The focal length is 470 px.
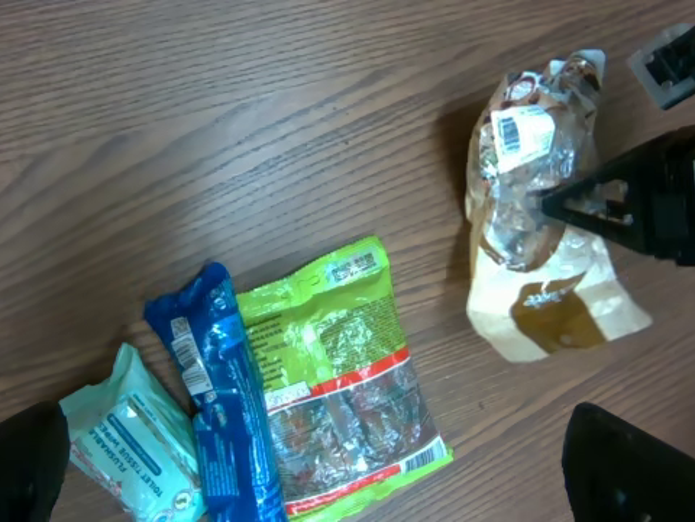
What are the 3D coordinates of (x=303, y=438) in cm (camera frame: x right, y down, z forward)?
(-3.1, 12.2, 32.2)

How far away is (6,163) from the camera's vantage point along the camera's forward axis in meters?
0.266

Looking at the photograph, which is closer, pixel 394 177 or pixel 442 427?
pixel 394 177

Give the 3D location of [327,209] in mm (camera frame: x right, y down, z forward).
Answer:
(-14, -36, 331)

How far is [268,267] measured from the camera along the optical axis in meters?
0.323

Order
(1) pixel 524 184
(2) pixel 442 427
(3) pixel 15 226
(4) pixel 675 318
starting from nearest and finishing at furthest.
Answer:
(3) pixel 15 226, (1) pixel 524 184, (2) pixel 442 427, (4) pixel 675 318

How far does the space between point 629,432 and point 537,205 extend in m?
0.288

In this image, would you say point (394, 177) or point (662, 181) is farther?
point (394, 177)

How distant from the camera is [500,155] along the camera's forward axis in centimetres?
31.9

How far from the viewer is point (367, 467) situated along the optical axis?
33.0 cm

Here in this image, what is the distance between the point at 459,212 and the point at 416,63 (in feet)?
0.369

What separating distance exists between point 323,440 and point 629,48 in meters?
0.385

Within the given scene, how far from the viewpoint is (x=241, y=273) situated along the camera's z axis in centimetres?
31.7

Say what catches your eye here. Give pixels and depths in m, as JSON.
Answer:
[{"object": "barcode", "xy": [520, 134], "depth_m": 0.315}]

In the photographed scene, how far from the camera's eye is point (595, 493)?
8.0 cm

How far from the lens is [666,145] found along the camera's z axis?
28.5cm

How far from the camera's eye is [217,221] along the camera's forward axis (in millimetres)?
308

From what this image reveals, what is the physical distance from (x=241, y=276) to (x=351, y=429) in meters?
0.131
